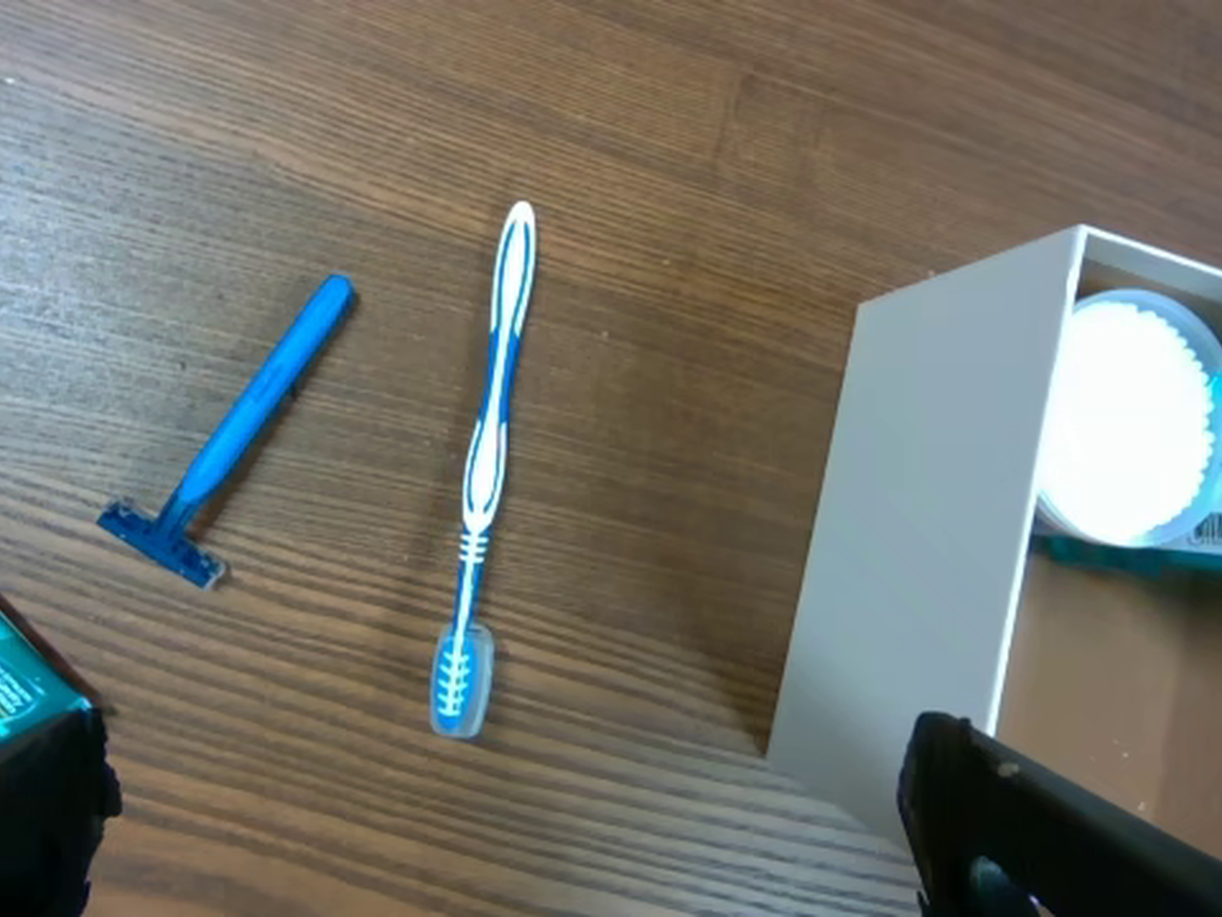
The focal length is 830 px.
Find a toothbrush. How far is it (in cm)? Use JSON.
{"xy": [462, 673], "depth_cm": 27.2}
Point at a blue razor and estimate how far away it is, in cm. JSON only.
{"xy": [156, 536], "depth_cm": 26.4}
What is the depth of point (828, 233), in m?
0.326
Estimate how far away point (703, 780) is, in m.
0.309
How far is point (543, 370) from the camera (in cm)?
30.2
